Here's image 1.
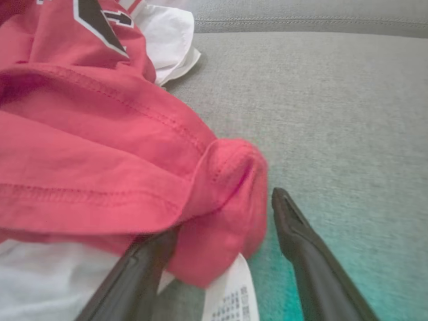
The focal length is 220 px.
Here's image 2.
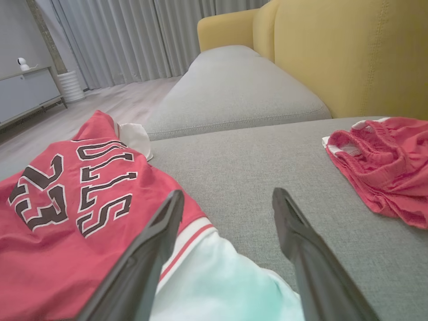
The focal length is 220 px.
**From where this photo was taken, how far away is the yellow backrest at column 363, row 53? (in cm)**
About 47.5 centimeters from the camera.

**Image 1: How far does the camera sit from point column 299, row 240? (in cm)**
I'd estimate 7.3 centimeters.

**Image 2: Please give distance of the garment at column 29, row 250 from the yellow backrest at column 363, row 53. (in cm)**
I'd say 65.8 centimeters.

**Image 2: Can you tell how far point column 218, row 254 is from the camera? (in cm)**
Maybe 15.5 centimeters.

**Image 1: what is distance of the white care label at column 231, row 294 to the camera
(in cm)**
Its depth is about 7.4 centimeters.

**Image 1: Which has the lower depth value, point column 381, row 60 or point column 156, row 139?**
Point column 156, row 139, by the look of it.

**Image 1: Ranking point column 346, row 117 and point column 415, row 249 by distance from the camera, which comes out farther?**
Point column 346, row 117 is the more distant one.

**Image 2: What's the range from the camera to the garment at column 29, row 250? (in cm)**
Roughly 20.9 centimeters.

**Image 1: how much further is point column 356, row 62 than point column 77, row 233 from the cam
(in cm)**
11.0 centimeters.

